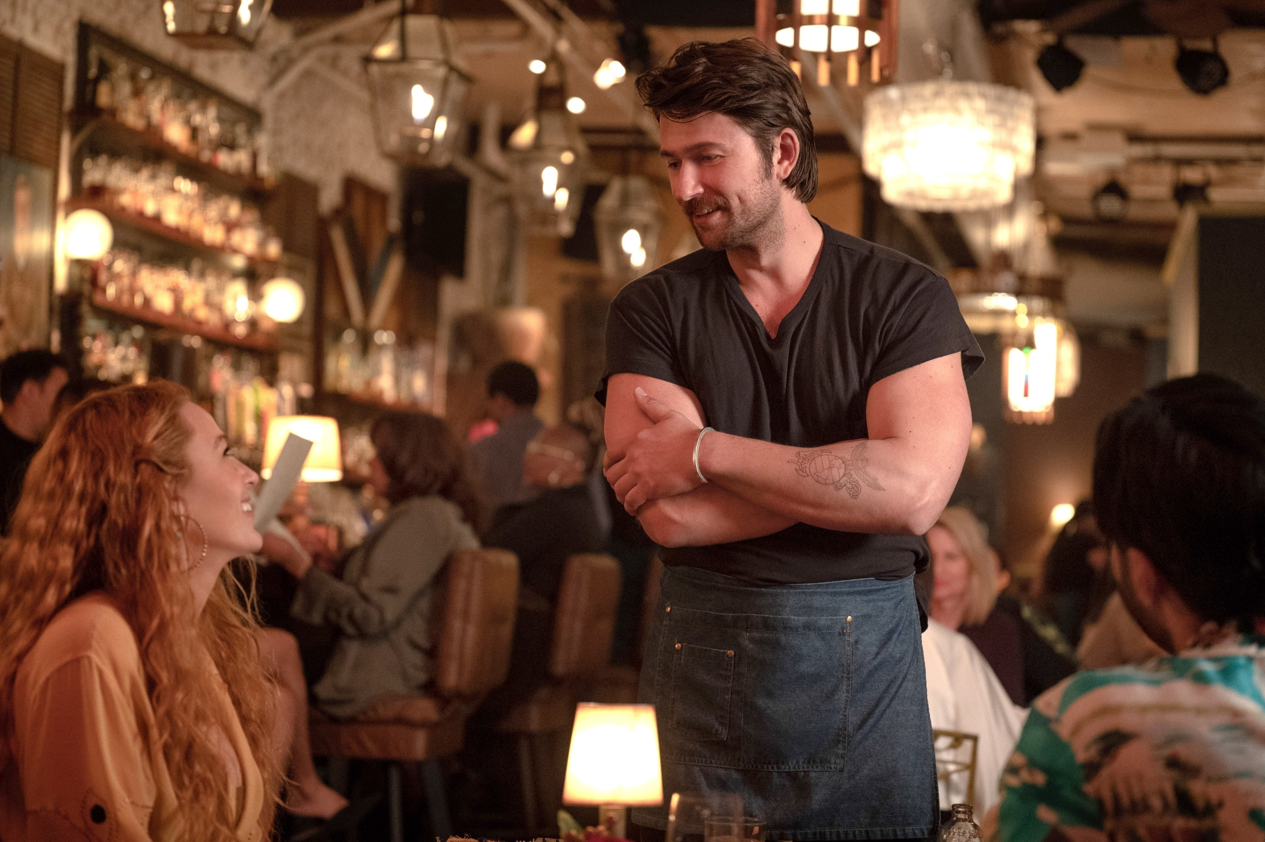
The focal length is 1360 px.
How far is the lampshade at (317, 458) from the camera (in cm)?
476.6
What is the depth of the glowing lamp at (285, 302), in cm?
684.8
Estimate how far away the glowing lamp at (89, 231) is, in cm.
528.9
